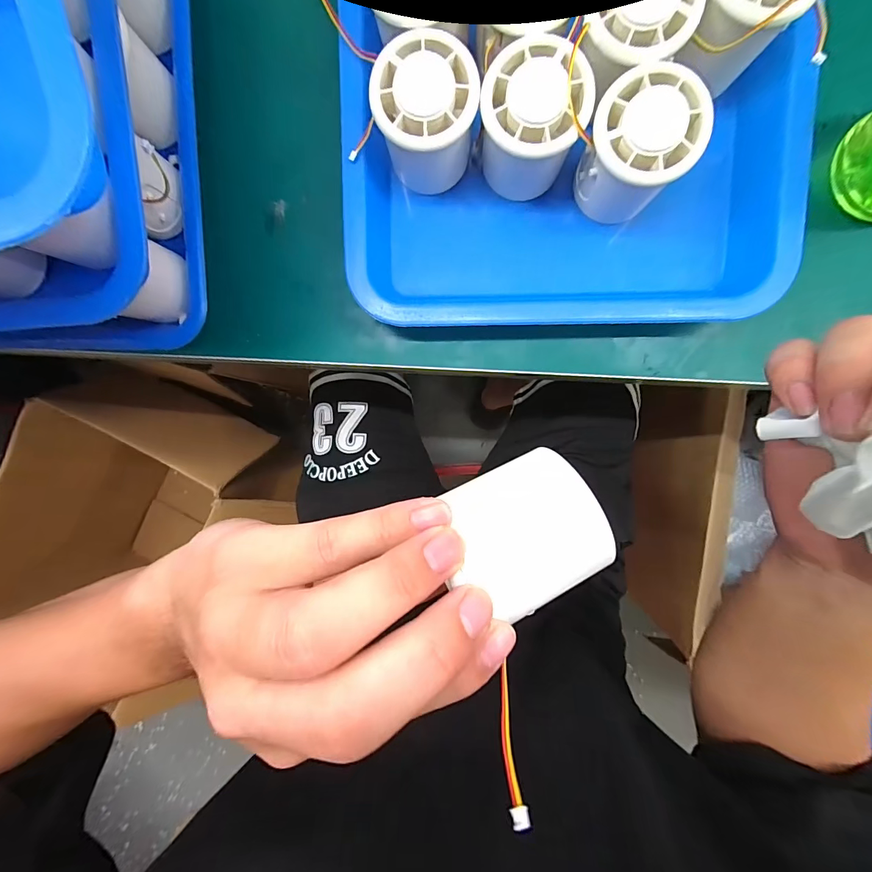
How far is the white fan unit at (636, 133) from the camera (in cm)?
22.0
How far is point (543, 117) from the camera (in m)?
0.197
